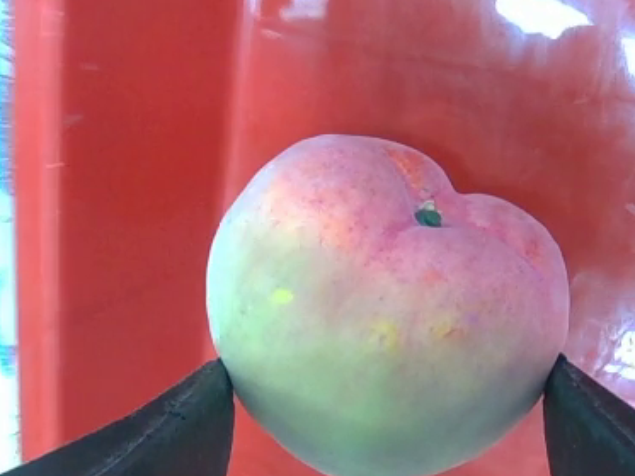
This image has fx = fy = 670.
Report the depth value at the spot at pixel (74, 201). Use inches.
6.6 in.
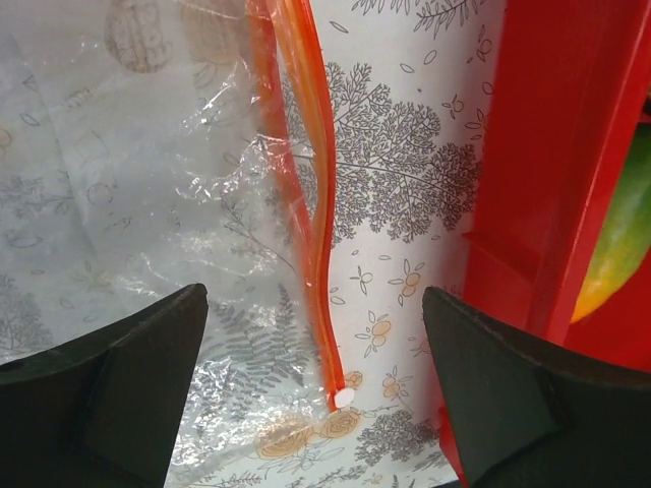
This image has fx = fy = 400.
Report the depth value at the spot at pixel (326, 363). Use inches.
9.4 in.
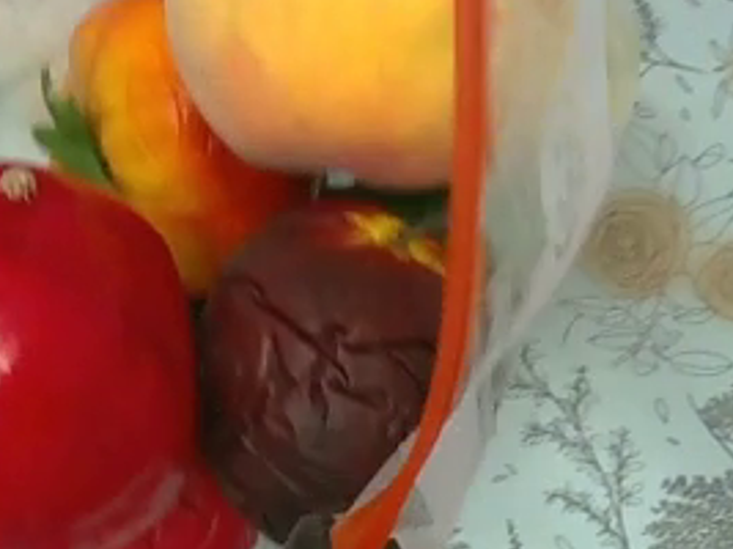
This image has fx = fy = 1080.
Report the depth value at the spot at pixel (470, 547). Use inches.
15.4 in.
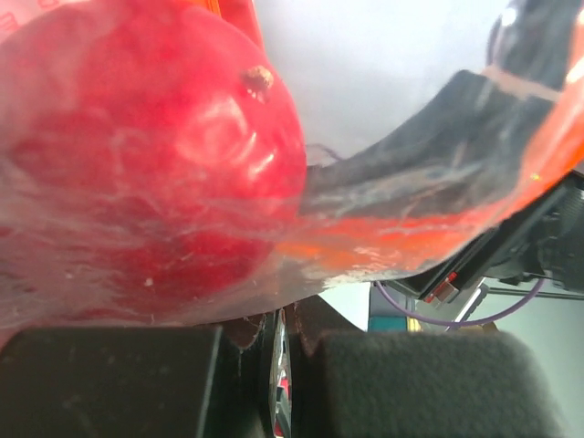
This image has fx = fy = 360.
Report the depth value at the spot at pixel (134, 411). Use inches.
1.1 in.
